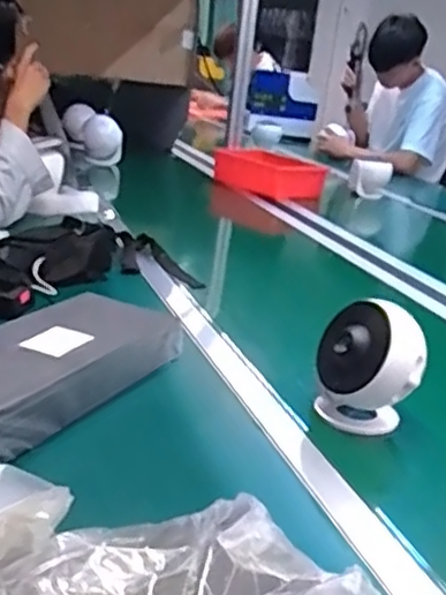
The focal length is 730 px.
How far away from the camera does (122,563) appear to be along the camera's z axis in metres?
0.471

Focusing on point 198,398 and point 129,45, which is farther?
point 129,45

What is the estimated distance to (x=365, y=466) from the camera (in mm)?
852

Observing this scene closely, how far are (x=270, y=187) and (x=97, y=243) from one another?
38.01 inches

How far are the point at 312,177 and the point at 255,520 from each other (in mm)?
1651

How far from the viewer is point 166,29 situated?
95.32 inches

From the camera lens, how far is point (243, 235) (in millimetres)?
2228

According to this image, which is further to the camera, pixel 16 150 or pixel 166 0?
pixel 166 0

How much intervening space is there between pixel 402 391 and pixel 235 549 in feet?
1.068

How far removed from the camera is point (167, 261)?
1294mm

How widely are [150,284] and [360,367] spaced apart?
550mm

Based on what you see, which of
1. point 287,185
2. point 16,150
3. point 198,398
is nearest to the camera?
point 198,398

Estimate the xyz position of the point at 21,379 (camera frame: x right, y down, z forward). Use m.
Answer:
(-0.191, 0.079, 0.691)

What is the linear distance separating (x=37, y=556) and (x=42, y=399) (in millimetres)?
231

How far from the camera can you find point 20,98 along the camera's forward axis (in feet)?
4.738

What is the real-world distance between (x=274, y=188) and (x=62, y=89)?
0.934 metres

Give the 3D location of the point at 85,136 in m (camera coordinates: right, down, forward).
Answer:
(-0.405, -0.468, 2.238)

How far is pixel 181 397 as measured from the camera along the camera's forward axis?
0.898 meters

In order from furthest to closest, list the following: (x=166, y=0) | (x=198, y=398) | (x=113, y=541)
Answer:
1. (x=166, y=0)
2. (x=198, y=398)
3. (x=113, y=541)

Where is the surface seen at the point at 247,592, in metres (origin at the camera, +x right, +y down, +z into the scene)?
(0.016, 0.191, 0.457)

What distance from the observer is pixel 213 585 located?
0.457 m

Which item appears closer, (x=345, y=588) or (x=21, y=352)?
(x=345, y=588)

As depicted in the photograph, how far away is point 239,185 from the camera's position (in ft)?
6.972
